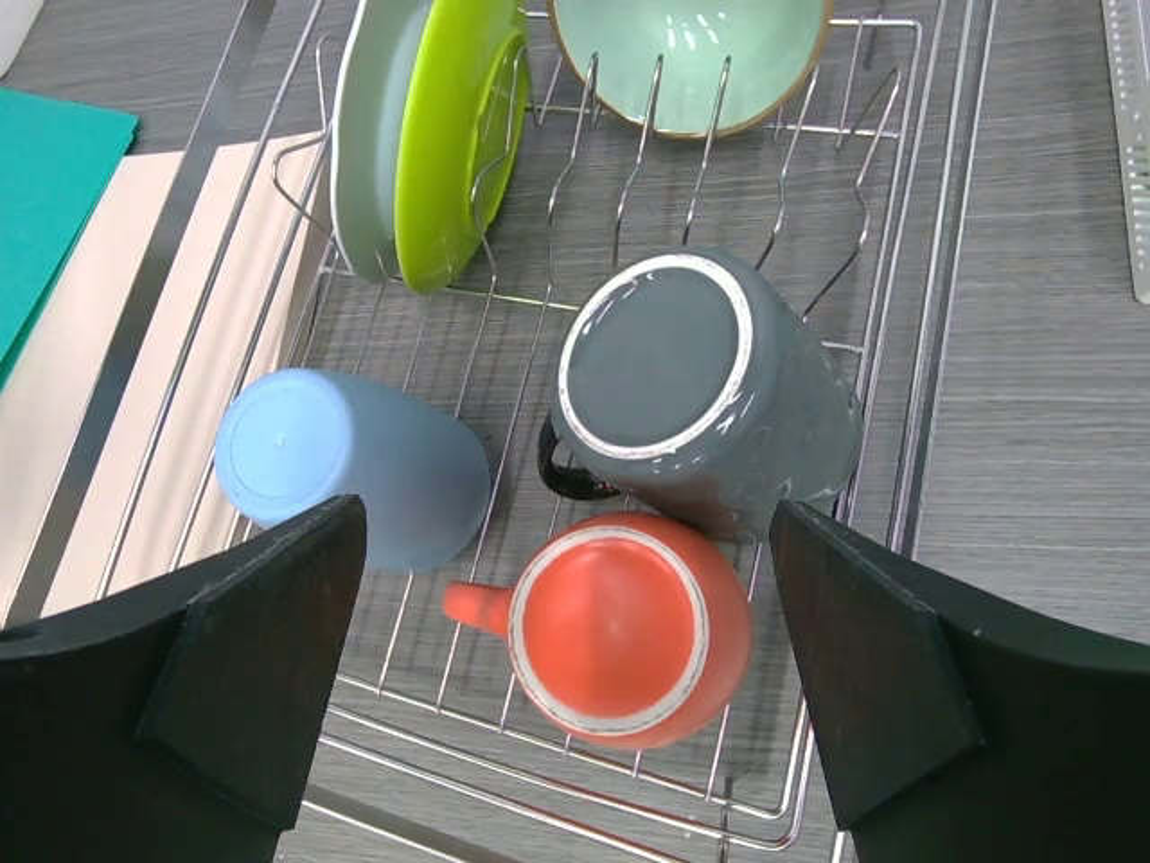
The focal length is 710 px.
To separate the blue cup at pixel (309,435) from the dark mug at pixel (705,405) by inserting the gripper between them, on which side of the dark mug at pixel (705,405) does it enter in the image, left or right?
Left

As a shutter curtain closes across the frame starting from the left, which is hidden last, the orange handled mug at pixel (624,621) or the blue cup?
The orange handled mug

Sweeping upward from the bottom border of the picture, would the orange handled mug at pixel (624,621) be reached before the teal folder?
Yes

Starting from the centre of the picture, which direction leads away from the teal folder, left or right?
Right

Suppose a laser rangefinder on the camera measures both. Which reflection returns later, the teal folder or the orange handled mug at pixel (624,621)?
The teal folder

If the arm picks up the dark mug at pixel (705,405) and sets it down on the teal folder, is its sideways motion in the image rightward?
No

